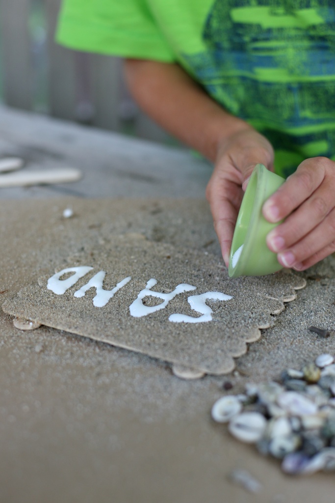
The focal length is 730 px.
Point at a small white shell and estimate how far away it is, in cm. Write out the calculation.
Position in the image: (296, 404)
Edges: (277, 397), (317, 411)
Span in pixels = √((317 − 277)² + (411 − 397)²) = 42 px
Actual span ≈ 1.9 cm
Depth = focal length × actual span / span in pixels = 730 × 1.9 / 42 = 33.0 cm
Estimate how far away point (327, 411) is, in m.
0.33
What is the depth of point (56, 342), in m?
0.38
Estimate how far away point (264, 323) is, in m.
0.39
